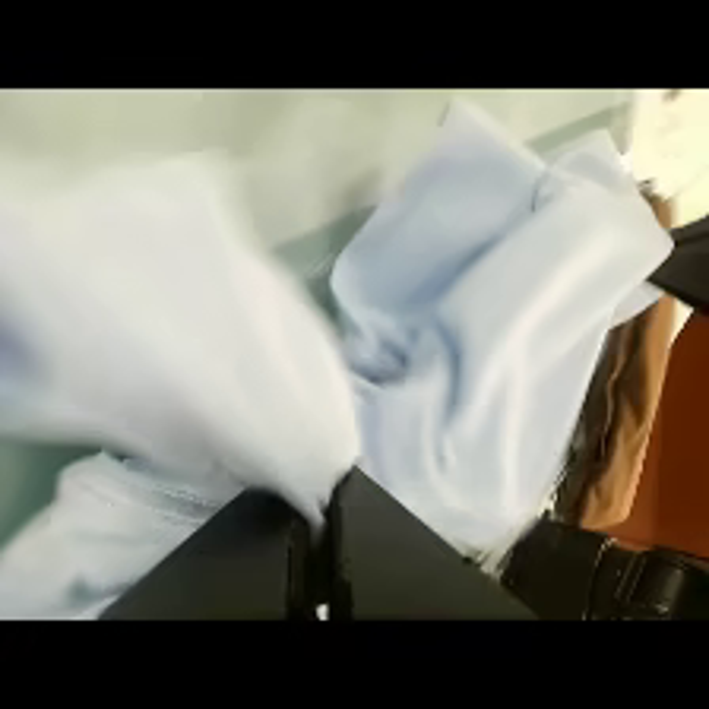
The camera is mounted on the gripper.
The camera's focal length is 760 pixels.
What's the camera depth reading for the spot at pixel (704,194)? A rough figure will do.
42 inches
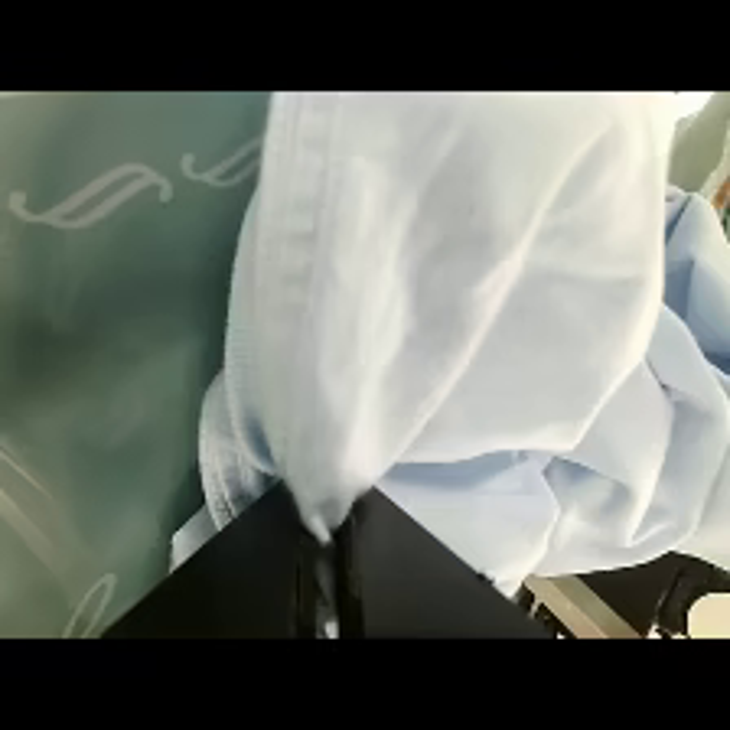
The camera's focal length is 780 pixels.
What's the camera depth reading for the spot at pixel (102,180)? A rough figure will do.
5 inches
